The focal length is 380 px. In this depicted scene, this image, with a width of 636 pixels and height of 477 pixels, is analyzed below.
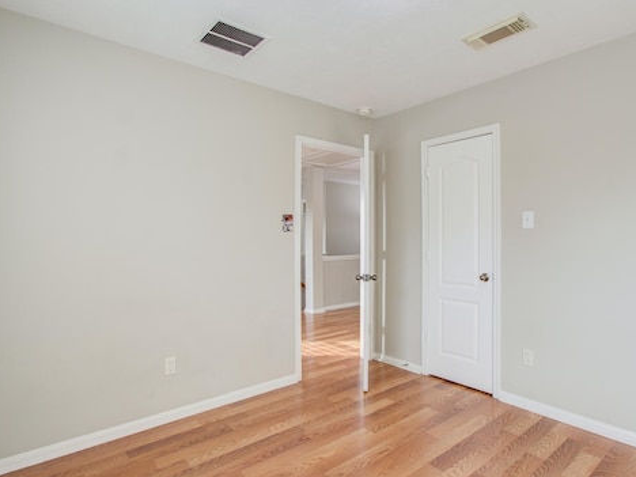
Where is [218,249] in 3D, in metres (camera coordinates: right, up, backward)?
(-0.77, -0.09, -3.03)

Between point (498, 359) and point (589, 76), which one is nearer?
point (589, 76)

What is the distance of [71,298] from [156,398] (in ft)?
2.96

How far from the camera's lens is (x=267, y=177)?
3284mm

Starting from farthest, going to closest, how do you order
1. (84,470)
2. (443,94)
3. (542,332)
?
(443,94), (542,332), (84,470)

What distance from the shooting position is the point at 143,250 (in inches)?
106

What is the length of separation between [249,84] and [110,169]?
128 cm

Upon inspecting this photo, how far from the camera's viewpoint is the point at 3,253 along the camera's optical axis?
2.25m

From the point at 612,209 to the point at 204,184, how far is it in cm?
285

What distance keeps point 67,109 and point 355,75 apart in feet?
6.45

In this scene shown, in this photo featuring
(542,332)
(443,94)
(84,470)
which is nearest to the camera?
(84,470)

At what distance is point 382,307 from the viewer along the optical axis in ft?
13.2

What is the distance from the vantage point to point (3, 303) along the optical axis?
2.24 m

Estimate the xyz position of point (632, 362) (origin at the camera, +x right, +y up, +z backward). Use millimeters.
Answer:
(2004, -788, -2282)

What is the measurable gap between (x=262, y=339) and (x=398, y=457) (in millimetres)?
1459

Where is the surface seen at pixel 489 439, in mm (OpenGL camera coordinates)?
(1121, -1306, -2392)

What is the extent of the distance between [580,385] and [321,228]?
4737 millimetres

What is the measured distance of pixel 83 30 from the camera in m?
2.47

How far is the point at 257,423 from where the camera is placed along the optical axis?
2723 millimetres

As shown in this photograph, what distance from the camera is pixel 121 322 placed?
2602mm

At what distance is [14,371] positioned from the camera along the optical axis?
2.27m

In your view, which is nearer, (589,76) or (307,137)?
(589,76)

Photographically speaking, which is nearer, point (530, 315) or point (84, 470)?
point (84, 470)
